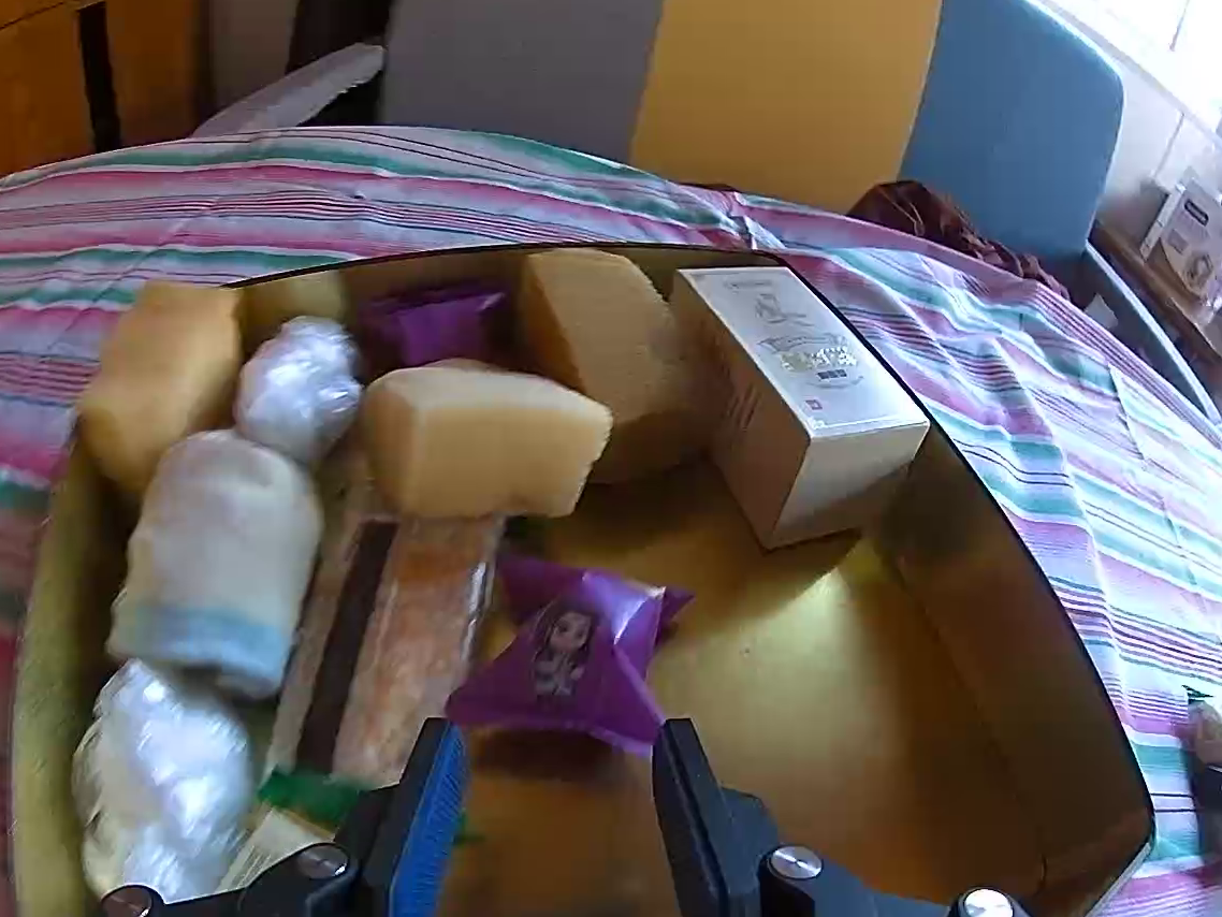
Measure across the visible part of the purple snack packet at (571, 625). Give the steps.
Actual size: about 4.0 cm
Edges: (550, 730), (584, 569)
Apparent size = sqrt((584 - 550)^2 + (730 - 569)^2) = 165 px
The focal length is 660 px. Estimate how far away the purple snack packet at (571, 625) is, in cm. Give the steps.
Depth = focal length * actual size / apparent size = 660 * 4.0 / 165 = 16.0 cm
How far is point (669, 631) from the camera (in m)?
0.202
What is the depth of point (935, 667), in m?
0.202
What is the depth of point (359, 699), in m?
0.155
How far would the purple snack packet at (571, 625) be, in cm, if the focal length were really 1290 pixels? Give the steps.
Depth = focal length * actual size / apparent size = 1290 * 4.0 / 165 = 31.3 cm
